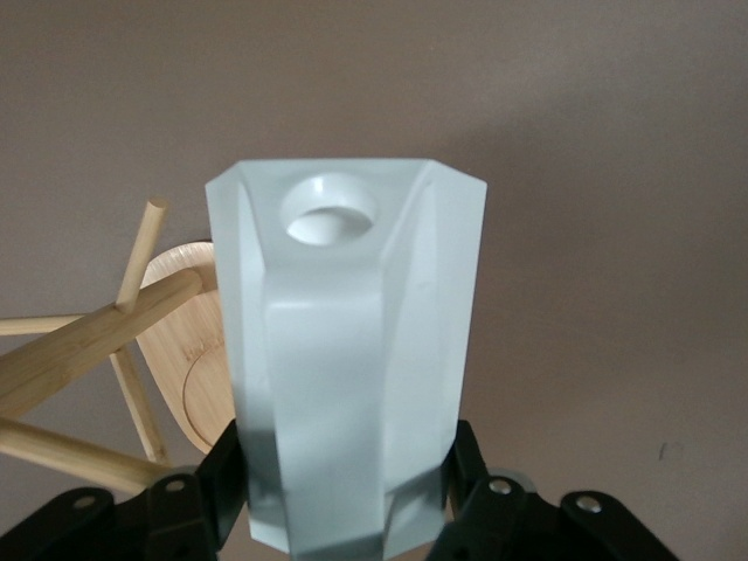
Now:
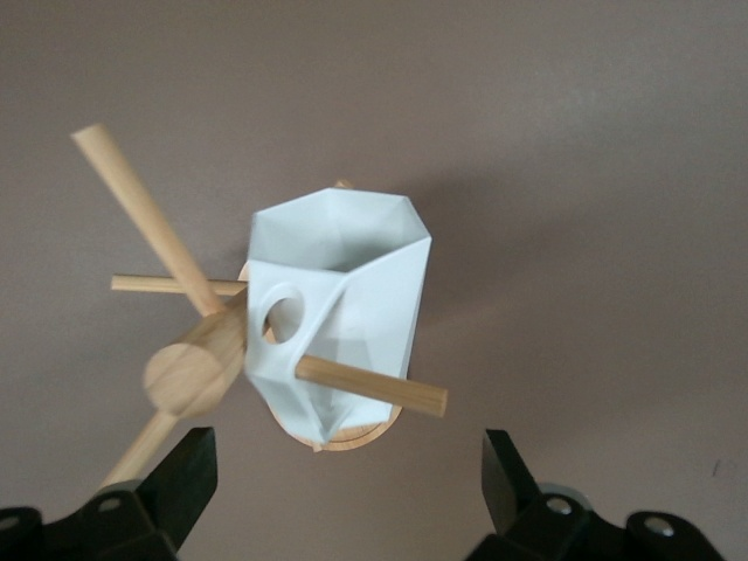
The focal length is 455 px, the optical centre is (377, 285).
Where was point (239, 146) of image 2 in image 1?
[113, 156]
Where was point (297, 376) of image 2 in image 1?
moved
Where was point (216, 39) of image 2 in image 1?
[70, 38]
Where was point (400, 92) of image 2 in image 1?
[282, 82]
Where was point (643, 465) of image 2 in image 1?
[587, 455]
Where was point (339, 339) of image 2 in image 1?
moved
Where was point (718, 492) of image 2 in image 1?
[666, 475]
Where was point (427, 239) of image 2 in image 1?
moved
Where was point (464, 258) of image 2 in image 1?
hidden
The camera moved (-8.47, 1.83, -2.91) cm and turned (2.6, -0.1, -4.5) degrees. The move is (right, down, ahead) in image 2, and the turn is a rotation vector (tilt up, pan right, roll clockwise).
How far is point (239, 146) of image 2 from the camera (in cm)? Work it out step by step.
Same point in image 1: (113, 156)
Lens distortion: small
Without the rotation = (113, 156) rotated by (-2.6, 0.1, 4.5) degrees = (127, 158)
Parallax in x = 127 − 239 = -112 px
Pixels from centre = 127 − 377 = -250 px
Depth = (focal length × move right − pixels from centre × move ahead) / parallax = (455 × (-8.47) − (-250) × (-2.91)) / (-112) = (-3853.85 − 727.5) / (-112) = -4581.35 / (-112) = 40.9 cm
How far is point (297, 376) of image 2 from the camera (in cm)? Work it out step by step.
Same point in image 1: it moved, so can't triangulate
Depth by eye ≈ 16.9 cm
